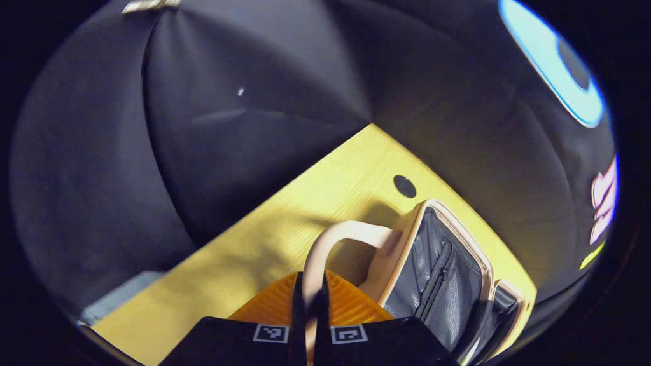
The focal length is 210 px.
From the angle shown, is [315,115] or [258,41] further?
[315,115]

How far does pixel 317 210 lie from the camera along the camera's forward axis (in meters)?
0.253

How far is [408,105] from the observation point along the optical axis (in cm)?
31.2

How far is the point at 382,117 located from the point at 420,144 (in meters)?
0.097

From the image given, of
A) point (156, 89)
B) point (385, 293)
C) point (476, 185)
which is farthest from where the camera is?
point (476, 185)

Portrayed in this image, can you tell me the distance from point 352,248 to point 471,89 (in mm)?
305

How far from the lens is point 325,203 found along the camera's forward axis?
0.264 m

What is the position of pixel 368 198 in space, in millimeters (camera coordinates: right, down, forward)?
(64, 26, 296)

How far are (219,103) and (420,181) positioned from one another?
41.4 centimetres

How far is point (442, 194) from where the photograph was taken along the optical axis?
365 mm

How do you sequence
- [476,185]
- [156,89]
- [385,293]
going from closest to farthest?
[385,293]
[156,89]
[476,185]

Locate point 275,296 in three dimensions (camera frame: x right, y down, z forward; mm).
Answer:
(-28, 75, 98)

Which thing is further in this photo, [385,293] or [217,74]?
[217,74]

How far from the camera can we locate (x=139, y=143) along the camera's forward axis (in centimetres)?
24.9

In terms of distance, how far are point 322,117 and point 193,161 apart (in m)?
0.283

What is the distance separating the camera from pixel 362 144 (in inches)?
14.68

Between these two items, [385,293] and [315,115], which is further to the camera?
[315,115]

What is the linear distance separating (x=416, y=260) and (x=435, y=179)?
0.821 ft

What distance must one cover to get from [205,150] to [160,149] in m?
0.098

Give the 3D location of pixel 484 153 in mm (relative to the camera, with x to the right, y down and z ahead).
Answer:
(273, -56, 266)

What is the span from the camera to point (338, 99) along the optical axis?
350 mm

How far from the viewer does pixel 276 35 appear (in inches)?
9.34

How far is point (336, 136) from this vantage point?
41.6cm
